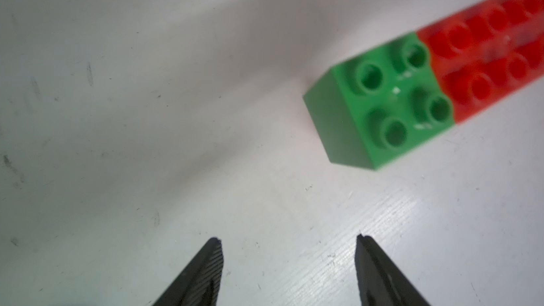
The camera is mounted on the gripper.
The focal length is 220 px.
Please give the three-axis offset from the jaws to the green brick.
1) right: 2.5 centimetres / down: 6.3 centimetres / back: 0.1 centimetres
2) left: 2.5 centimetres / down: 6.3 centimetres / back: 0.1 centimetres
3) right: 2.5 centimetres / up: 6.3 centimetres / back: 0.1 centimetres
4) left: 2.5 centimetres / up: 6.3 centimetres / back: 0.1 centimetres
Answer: 3) right: 2.5 centimetres / up: 6.3 centimetres / back: 0.1 centimetres
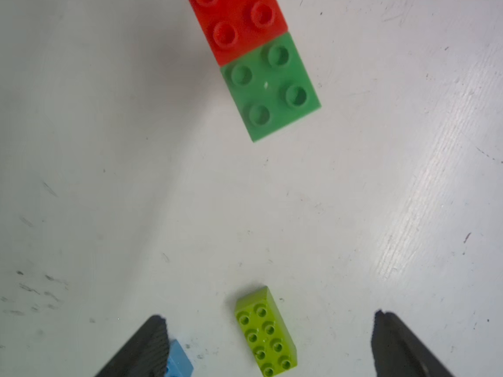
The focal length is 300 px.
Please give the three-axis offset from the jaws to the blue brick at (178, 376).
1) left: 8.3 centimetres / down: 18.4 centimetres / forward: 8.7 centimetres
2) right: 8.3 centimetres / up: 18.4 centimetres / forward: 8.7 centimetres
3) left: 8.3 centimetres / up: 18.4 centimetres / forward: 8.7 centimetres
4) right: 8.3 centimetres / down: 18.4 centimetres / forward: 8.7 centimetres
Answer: 1) left: 8.3 centimetres / down: 18.4 centimetres / forward: 8.7 centimetres
